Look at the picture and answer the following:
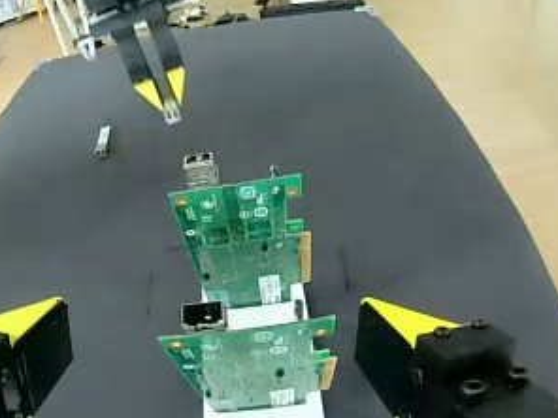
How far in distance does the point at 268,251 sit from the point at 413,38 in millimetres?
2241

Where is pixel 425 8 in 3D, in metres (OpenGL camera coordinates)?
(1.051, 1.337, -2.362)

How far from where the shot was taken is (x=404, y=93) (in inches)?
18.84

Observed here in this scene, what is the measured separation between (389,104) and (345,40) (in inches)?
7.38

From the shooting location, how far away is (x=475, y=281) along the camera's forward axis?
299 millimetres

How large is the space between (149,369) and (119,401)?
3.5 cm

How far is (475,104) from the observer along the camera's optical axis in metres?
1.633

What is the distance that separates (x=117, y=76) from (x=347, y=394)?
561 mm

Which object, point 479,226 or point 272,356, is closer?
point 272,356

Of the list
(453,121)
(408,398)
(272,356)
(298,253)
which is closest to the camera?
(408,398)

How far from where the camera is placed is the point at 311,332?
14.3 cm

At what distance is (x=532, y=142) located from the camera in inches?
56.82

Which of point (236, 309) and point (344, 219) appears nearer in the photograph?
point (236, 309)

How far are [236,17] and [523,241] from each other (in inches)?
96.69

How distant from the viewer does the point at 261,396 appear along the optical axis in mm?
202

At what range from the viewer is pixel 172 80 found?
373mm

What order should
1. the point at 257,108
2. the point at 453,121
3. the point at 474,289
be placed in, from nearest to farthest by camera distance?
the point at 474,289 < the point at 453,121 < the point at 257,108

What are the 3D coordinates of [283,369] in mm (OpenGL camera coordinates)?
(4, -74, -172)

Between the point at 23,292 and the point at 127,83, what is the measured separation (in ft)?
1.206

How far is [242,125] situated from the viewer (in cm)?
45.8

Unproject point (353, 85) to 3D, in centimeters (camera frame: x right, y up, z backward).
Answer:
(10.0, 15.9, -49.7)

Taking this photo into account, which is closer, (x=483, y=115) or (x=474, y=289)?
(x=474, y=289)

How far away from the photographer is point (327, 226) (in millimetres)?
352
